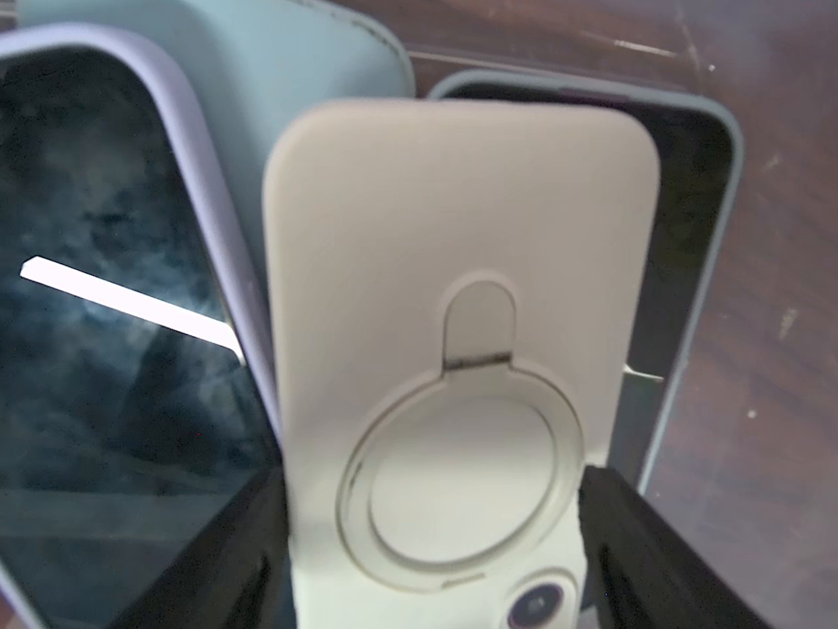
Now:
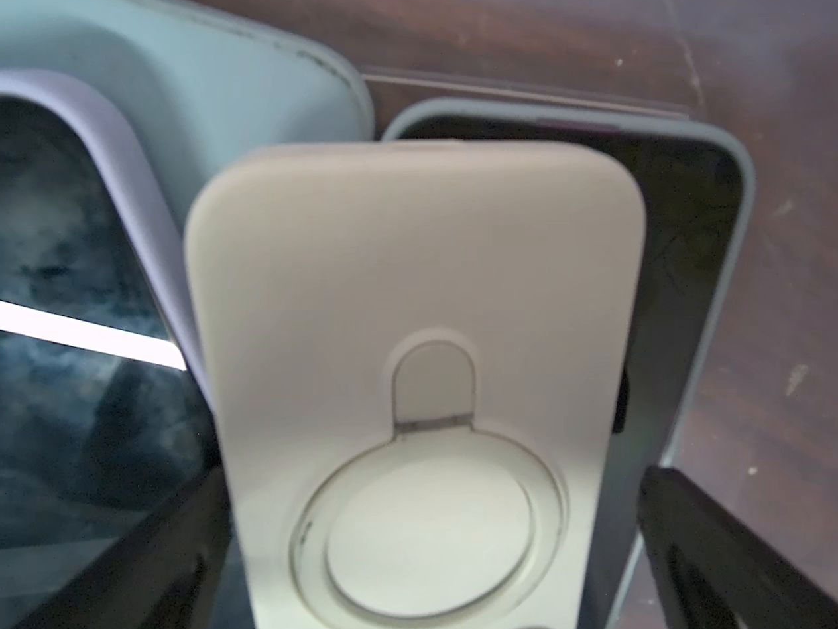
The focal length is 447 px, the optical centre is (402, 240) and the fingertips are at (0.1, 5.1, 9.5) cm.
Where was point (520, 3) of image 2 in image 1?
out of view
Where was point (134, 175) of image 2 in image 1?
[194, 130]
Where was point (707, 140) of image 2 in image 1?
[702, 110]
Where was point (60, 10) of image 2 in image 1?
out of view
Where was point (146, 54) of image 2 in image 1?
[210, 21]
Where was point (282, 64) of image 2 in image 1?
[337, 32]
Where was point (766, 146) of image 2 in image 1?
[752, 115]
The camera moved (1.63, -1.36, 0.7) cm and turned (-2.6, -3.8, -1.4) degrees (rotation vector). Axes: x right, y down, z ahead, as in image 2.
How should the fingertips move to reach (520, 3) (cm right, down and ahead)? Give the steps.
In image 1: out of view, so can't triangulate
Estimated depth ~ 8.7 cm
Right of the camera ~ 2.3 cm
Down from the camera ~ -4.3 cm
Offset = (right, down, depth) - fingertips = (2.3, -4.3, 8.7) - (0.1, 5.1, 9.5) = (2.2, -9.4, -0.8) cm
Would closing now pinch that exact spot? no
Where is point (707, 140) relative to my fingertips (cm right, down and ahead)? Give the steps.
In image 1: (702, 110)
Lens distortion: small
With the camera's turn undone = (702, 110) rotated by (2.6, 3.8, 1.4) degrees = (756, 89)
Shift in y = 89 - 140 = -51 px
Pixels from centre = 89 - 240 = -151 px
Depth = (focal length * move down - pixels from centre * move ahead) / shift = (447 * (-1.36) - (-151) * 0.7) / (-51) = (-607.92 - (-105.7)) / (-51) = -502.22 / (-51) = 9.8 cm
Right of the camera = (x - centre x) * depth / focal length = (707 - 402) * 9.8 / 447 = 6.7 cm
Down from the camera = (y - centre y) * depth / focal length = (140 - 240) * 9.8 / 447 = -2.2 cm
Offset = (right, down, depth) - fingertips = (6.7, -2.2, 9.8) - (0.1, 5.1, 9.5) = (6.6, -7.3, 0.3) cm
Would closing now pinch that exact spot? no
